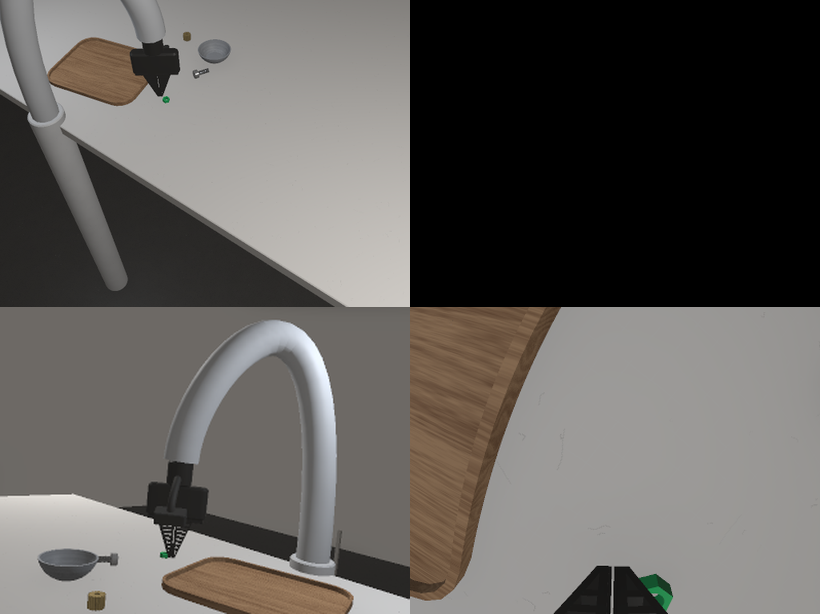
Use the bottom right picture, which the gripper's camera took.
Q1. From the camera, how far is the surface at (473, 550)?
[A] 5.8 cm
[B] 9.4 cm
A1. B

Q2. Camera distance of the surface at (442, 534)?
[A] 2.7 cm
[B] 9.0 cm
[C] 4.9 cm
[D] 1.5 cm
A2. B

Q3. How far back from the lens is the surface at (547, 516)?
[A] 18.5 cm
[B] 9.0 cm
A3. B

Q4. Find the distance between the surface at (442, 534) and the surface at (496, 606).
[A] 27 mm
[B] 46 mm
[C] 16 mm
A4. B

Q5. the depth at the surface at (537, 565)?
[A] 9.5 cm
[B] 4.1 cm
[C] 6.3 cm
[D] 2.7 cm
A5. A

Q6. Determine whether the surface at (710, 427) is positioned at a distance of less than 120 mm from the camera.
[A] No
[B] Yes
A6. B

